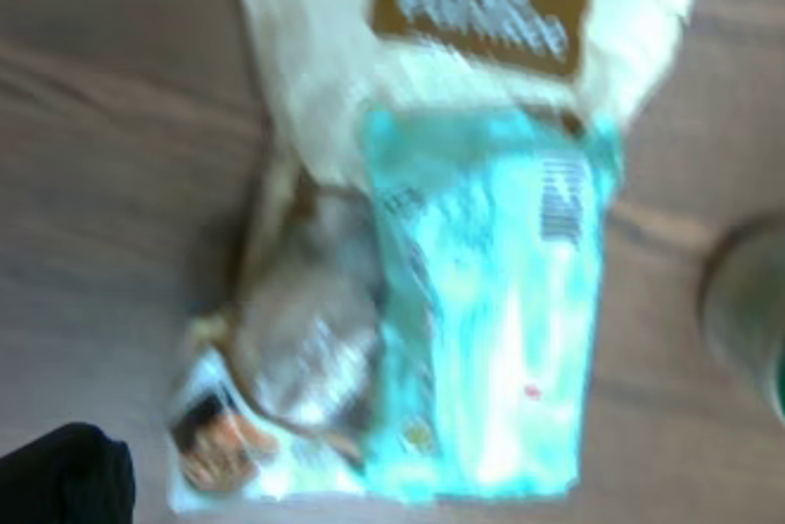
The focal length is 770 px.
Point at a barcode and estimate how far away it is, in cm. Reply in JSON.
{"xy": [565, 169], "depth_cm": 22.6}
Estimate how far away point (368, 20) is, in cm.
21.8
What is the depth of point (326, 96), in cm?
21.9
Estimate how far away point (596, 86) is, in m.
0.250
